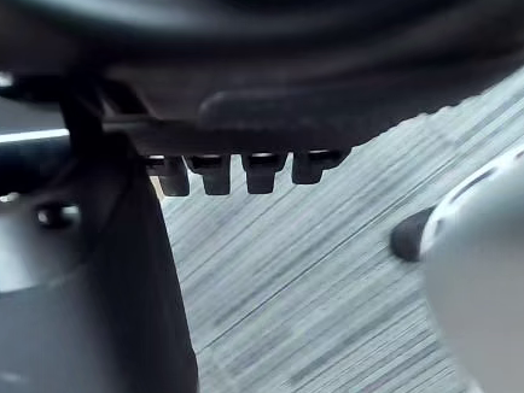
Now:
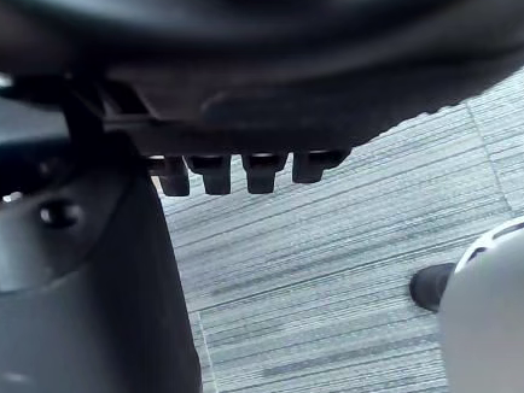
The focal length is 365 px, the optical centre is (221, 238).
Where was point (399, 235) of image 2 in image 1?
[364, 204]
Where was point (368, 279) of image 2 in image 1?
[350, 255]
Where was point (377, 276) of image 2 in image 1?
[357, 249]
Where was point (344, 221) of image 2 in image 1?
[307, 210]
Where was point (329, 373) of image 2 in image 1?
[349, 357]
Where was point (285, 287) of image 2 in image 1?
[279, 292]
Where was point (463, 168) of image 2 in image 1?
hidden
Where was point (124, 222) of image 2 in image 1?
on the gripper
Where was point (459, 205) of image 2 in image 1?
[402, 157]
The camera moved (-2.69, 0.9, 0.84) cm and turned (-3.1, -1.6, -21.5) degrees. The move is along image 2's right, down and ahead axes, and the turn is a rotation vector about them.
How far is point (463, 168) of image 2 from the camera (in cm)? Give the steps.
In image 1: hidden, so can't triangulate
Depth ≈ 54.3 cm
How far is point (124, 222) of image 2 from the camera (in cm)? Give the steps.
In image 1: it moves with the camera, so can't triangulate
Depth ≈ 5.6 cm
